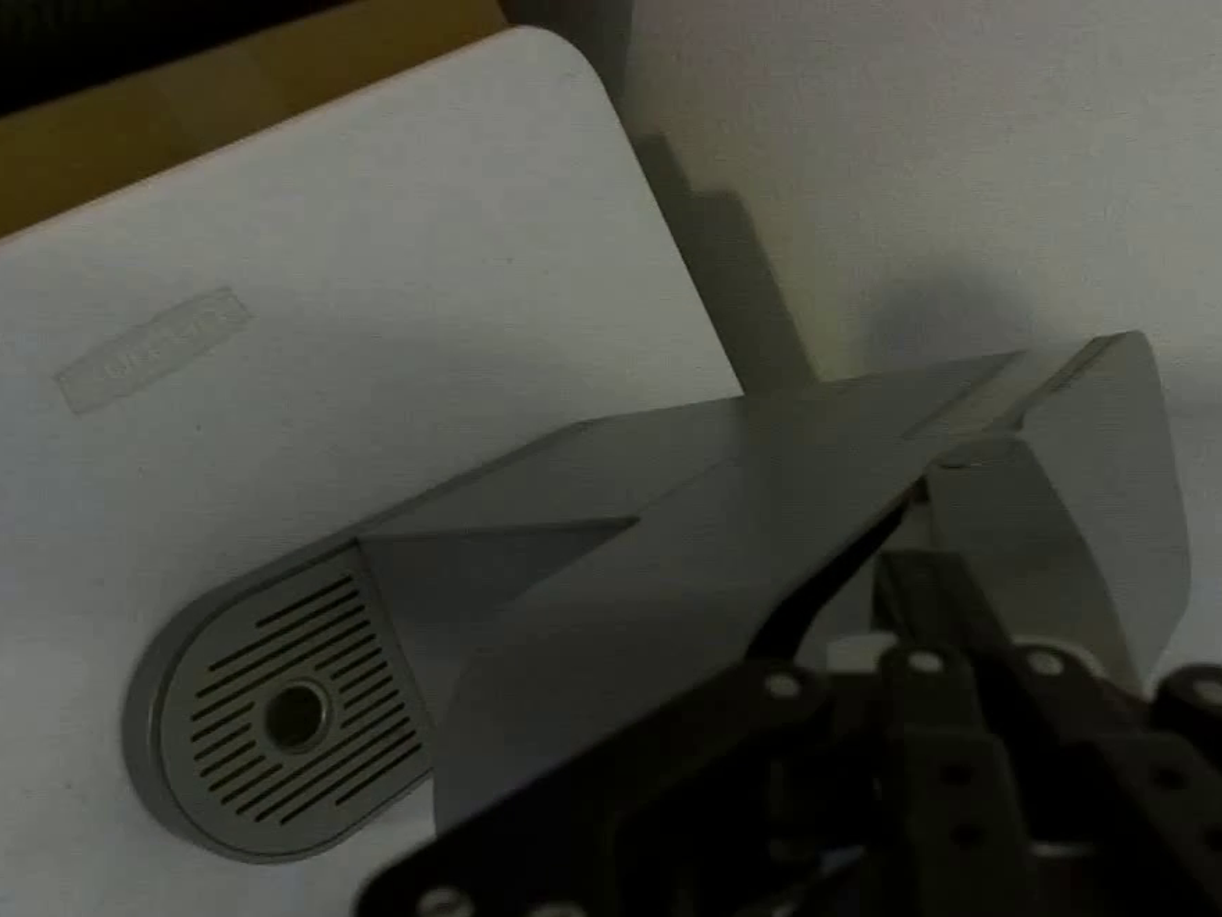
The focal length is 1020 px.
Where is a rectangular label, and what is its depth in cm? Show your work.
Position in the image: (189, 328)
Edge pixels: (65, 396), (241, 303)
Apparent span = √((241 − 65)² + (396 − 303)²) = 199 px
Real span ≈ 7.3 cm
Depth = focal length × real span ÷ apparent span = 1020 × 7.3 ÷ 199 = 37.4 cm
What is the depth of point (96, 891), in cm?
35.9
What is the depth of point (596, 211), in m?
0.566
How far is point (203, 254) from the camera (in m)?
0.399
